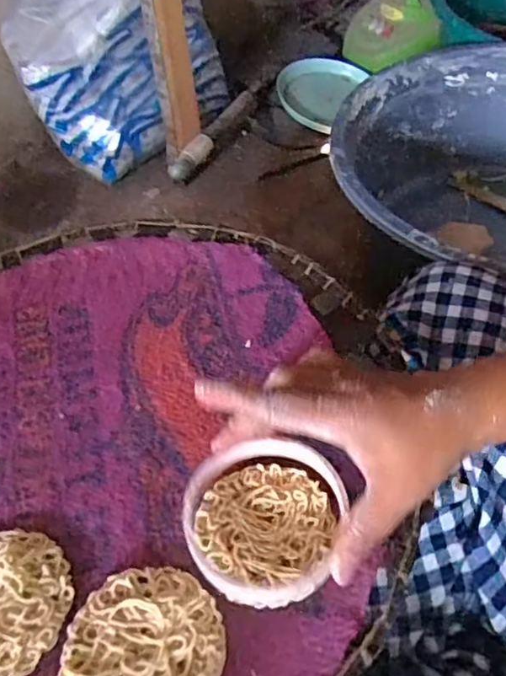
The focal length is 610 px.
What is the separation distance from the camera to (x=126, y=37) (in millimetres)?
787

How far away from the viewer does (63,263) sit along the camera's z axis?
489 millimetres

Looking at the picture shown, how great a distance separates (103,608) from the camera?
0.326 m

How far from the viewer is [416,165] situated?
0.812m

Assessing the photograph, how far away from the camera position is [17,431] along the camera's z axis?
40.5 centimetres

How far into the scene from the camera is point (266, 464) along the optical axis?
37.1cm

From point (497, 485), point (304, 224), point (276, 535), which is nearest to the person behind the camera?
point (276, 535)

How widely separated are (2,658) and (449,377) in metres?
0.265

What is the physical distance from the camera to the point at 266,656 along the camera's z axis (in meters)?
0.315

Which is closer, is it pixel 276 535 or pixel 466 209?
pixel 276 535

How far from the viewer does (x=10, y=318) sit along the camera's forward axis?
461 millimetres

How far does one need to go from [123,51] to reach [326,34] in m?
0.460

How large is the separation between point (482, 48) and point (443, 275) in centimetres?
43.2

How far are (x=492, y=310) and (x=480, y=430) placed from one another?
159 millimetres

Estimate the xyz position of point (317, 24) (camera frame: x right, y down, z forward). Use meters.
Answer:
(0.122, -0.591, 1.095)

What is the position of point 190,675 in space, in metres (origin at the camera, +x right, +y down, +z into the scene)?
(-0.029, 0.158, 0.305)

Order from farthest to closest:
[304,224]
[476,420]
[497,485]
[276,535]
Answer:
[304,224] > [497,485] > [276,535] > [476,420]

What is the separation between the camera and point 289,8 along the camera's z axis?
1.048m

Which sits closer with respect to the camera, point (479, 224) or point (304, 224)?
point (479, 224)

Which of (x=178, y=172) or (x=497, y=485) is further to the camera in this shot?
(x=178, y=172)

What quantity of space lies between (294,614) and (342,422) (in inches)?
3.99

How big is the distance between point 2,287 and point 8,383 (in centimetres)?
8.9

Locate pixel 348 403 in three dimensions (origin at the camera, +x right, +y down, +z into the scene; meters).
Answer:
(0.049, 0.033, 0.313)
